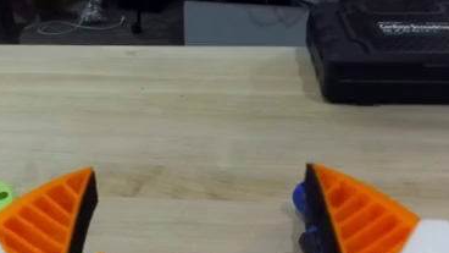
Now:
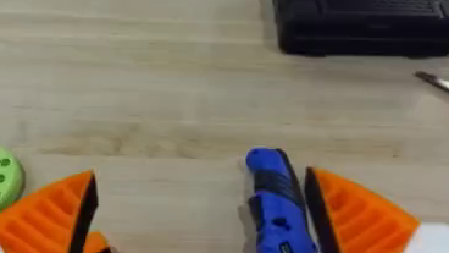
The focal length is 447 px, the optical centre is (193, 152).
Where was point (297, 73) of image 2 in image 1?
[346, 120]
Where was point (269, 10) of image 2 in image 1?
[308, 68]
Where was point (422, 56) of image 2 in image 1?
out of view
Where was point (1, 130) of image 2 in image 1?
[7, 170]
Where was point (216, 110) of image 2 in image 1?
[254, 153]
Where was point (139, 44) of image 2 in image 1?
[169, 96]
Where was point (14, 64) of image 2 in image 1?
[33, 113]
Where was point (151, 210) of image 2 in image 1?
out of view
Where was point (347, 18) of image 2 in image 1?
[398, 58]
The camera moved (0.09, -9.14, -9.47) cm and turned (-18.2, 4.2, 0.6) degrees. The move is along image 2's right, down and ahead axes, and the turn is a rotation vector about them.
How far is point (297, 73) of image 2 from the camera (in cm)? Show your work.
In image 1: (346, 120)
Lens distortion: small
With the camera's turn undone = (346, 120) rotated by (18.2, -4.2, -0.6) degrees = (319, -30)
Disparity in y = -30 − 73 = -103 px
Pixels from centre = -30 − 152 = -182 px
Depth = (focal length × move down − pixels from centre × move ahead) ÷ disparity = (447 × (-9.14) − (-182) × (-9.47)) ÷ (-103) = (-4085.58 − 1723.54) ÷ (-103) = -5809.12 ÷ (-103) = 56.4 cm
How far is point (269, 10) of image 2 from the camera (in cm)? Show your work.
In image 1: (308, 68)
Lens distortion: small
With the camera's turn undone = (308, 68) rotated by (18.2, -4.2, -0.6) degrees = (283, -92)
Disparity in y = -92 − 10 = -102 px
Pixels from centre = -92 − 152 = -244 px
Depth = (focal length × move down − pixels from centre × move ahead) ÷ disparity = (447 × (-9.14) − (-244) × (-9.47)) ÷ (-102) = (-4085.58 − 2310.68) ÷ (-102) = -6396.26 ÷ (-102) = 62.7 cm
